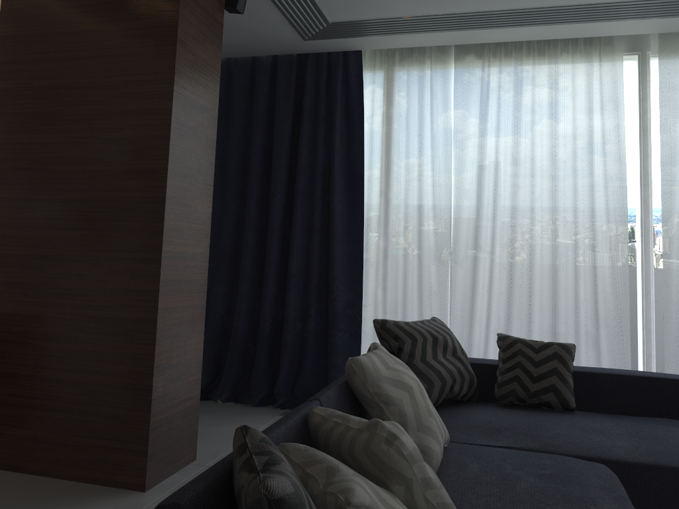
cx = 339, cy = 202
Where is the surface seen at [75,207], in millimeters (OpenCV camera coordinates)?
(-1258, 26, 2788)

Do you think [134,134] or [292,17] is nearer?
[134,134]

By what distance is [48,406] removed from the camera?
270cm

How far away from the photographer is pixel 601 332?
12.1 ft

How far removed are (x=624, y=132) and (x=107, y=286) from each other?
3237 mm

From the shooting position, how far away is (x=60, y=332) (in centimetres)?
273

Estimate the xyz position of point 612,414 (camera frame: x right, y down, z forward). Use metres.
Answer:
(1.38, 1.07, 2.96)

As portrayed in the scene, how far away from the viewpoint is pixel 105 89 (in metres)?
2.82

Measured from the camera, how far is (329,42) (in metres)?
4.08

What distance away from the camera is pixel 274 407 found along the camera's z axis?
409 cm

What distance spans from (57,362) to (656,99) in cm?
391

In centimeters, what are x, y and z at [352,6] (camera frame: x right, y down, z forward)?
(8, -117, 351)

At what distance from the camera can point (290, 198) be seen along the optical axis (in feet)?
14.2

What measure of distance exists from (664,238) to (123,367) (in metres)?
3.18

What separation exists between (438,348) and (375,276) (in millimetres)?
1165

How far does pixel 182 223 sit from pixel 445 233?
75.2 inches

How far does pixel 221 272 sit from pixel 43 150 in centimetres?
172

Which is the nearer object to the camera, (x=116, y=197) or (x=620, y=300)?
(x=116, y=197)

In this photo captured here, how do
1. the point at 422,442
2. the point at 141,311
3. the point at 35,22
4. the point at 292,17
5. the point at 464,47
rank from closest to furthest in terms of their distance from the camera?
1. the point at 422,442
2. the point at 141,311
3. the point at 35,22
4. the point at 292,17
5. the point at 464,47

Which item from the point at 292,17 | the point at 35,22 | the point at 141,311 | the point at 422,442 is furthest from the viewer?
the point at 292,17

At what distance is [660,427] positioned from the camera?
271 cm

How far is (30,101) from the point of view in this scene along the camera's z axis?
9.60 ft
